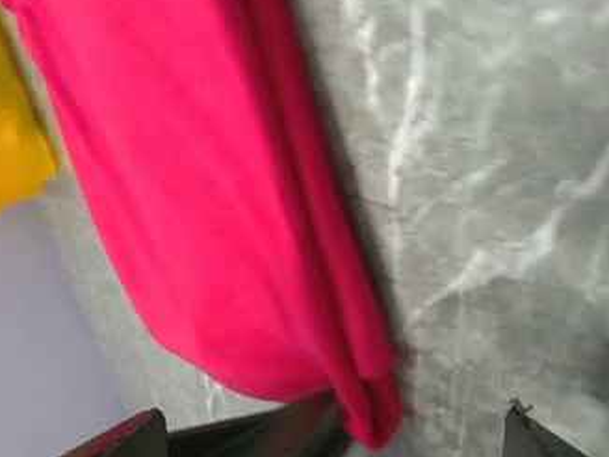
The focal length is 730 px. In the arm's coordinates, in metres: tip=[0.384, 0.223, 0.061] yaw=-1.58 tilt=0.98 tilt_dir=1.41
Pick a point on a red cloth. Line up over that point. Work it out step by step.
Red cloth: pixel (151, 10)
Going straight down, the gripper lands at: (507, 340)
Offset right in the image ≈ -0.123 m
Offset up in the image ≈ 0.045 m
Image right, in the arm's axes = (cos(yaw), sin(yaw)) = (cos(-1.58), sin(-1.58)) = (-0.009, -1.000)
Image up, in the arm's axes = (-sin(yaw), cos(yaw)) = (1.000, -0.009)
Move = offset right × image right + offset up × image up = -0.123 × (-0.009, -1.000) + 0.045 × (1.000, -0.009) = (0.046, 0.123) m
New position = tip + move = (0.384, 0.223) + (0.046, 0.123) = (0.430, 0.346) m
Length of the move = √(0.046² + 0.123²) = 0.131 m
Lined up to begin with (within 0.02 m)? 0.131 ≥ 0.02, so no
